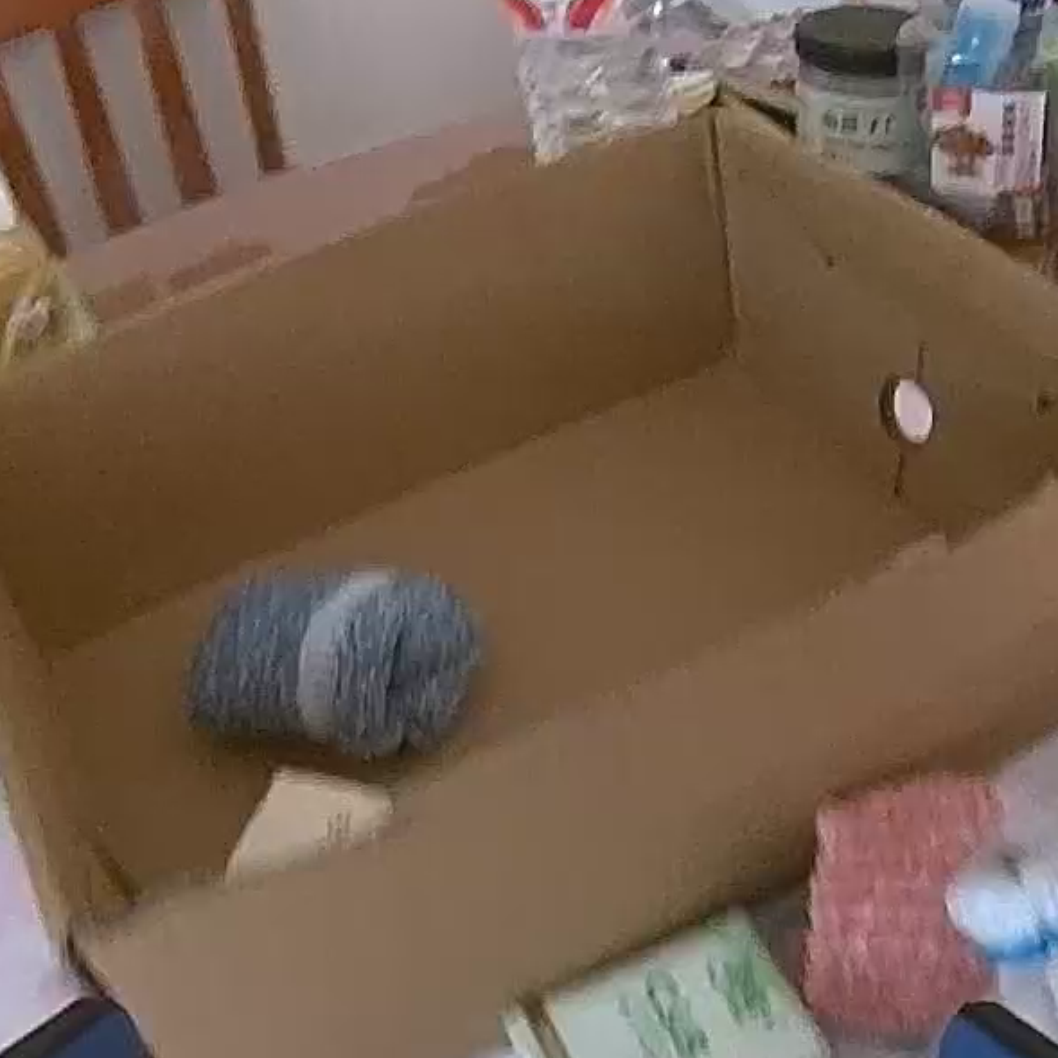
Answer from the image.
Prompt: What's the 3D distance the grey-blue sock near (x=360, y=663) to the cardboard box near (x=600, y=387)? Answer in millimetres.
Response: 173 mm

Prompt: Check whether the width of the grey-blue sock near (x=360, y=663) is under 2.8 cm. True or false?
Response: False

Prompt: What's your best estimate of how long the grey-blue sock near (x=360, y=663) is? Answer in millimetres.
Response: 80 mm

